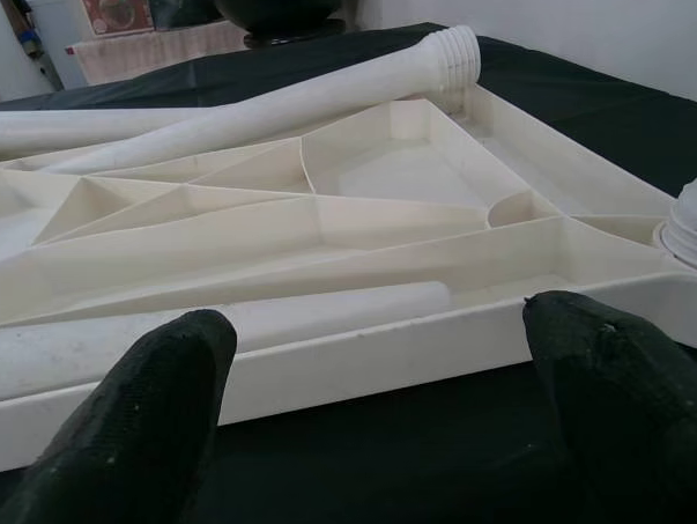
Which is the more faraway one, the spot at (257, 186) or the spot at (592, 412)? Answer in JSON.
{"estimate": "spot at (257, 186)"}

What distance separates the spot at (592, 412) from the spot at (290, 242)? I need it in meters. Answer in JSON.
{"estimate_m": 0.210}

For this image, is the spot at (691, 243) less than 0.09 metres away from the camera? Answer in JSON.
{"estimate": false}

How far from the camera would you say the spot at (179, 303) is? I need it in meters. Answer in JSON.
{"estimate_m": 0.204}

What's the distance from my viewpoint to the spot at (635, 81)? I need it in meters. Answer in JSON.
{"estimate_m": 0.481}

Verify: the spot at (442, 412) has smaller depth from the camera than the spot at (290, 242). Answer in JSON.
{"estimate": true}

